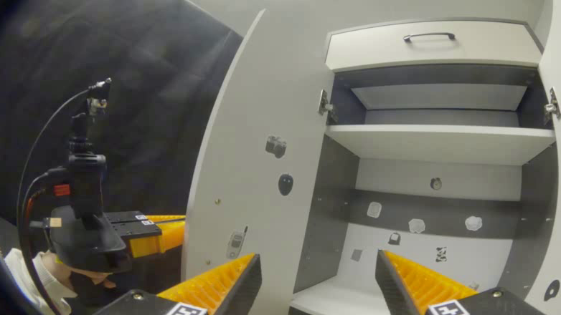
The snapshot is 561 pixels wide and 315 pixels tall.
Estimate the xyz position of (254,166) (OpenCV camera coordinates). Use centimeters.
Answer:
(-3.9, 1.5, 33.7)

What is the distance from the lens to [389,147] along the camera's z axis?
0.516 m

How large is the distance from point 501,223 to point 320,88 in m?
0.654

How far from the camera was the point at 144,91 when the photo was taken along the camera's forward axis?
617mm

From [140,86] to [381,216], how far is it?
90.2cm

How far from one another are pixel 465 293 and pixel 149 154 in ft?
2.653

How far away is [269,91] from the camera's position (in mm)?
356

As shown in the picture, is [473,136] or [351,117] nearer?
[473,136]

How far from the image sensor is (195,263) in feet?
0.820

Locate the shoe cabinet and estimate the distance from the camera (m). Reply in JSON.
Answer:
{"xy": [437, 144], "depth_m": 0.393}

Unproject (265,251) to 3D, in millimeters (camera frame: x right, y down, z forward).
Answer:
(-30, 180, 359)

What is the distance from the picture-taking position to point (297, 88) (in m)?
0.410

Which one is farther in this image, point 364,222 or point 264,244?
point 364,222

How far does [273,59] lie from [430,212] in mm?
623

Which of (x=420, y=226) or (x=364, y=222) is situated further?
(x=364, y=222)

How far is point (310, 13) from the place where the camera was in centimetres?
67.6

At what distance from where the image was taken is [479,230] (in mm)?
431

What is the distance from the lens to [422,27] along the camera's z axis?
39.2 centimetres
